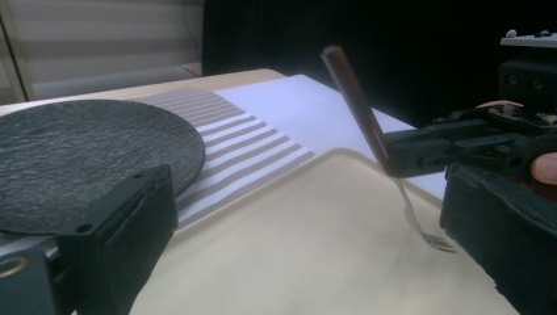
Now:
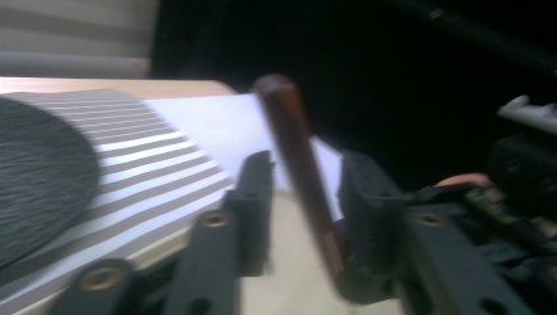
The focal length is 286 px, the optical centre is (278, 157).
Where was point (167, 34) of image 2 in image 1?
[213, 36]
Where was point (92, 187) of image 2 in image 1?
[200, 155]
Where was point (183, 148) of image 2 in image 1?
[255, 125]
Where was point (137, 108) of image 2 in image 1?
[212, 98]
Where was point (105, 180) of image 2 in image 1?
[206, 152]
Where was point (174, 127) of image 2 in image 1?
[243, 110]
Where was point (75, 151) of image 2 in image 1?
[182, 132]
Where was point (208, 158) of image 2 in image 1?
[276, 130]
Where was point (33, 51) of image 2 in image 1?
[109, 73]
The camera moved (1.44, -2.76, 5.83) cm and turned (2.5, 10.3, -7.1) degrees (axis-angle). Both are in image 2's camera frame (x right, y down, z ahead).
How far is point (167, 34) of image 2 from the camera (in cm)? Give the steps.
Same point in image 1: (213, 36)
Lens distortion: small
With the camera's turn undone = (213, 36) rotated by (-2.5, -10.3, 7.1) degrees = (174, 34)
Parallax in x = 174 − 167 = 7 px, too small to triangulate
Estimated depth ≈ 142.4 cm
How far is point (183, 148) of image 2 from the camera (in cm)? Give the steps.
Same point in image 1: (255, 125)
Lens distortion: small
With the camera's turn undone = (255, 125) rotated by (-2.5, -10.3, 7.1) degrees = (206, 131)
Parallax in x = 206 − 183 = 23 px
Pixels from centre = 206 − 278 = -72 px
Depth = (focal length × move right − pixels from centre × move ahead) ÷ parallax = (286 × 1.44 − (-72) × 5.83) ÷ 23 = (411.84 − (-419.76)) ÷ 23 = 831.6 ÷ 23 = 36.2 cm
